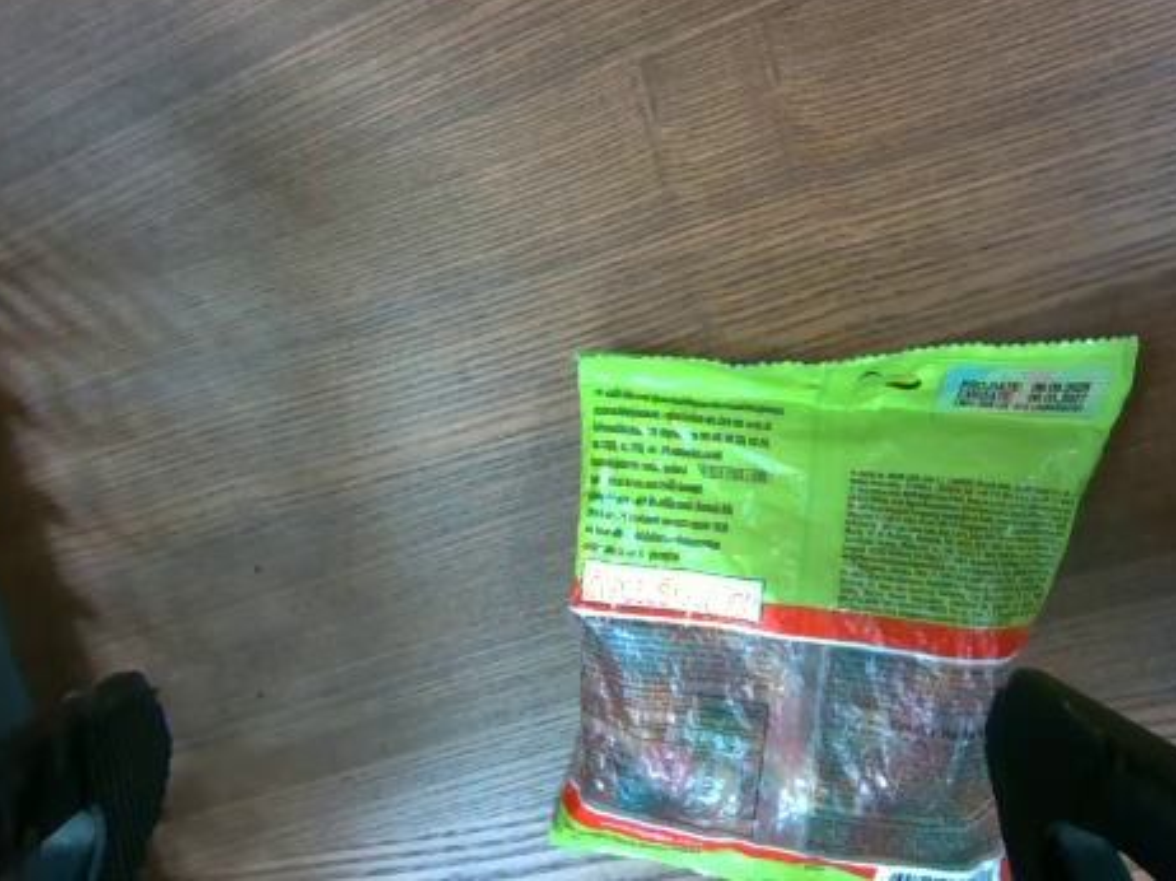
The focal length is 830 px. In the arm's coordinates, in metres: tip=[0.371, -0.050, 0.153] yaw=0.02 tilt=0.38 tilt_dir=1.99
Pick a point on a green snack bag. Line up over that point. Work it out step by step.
Green snack bag: pixel (826, 502)
Spot straight below the gripper: (656, 498)
Offset right in the image ≈ 0.045 m
Offset up in the image ≈ 0.000 m
Image right, in the arm's axes = (cos(yaw), sin(yaw)) = (cos(0.02), sin(0.02)) = (1.000, 0.020)
Image up, in the arm's axes = (-sin(yaw), cos(yaw)) = (-0.020, 1.000)
Move = offset right × image right + offset up × image up = 0.045 × (1.000, 0.020) + 0.000 × (-0.020, 1.000) = (0.045, 0.001) m
New position = tip + move = (0.371, -0.050) + (0.045, 0.001) = (0.416, -0.049) m
Length of the move = √(0.045² + 0.001²) = 0.045 m
Lined up before the move (within 0.02 m)? 0.045 ≥ 0.02, so no
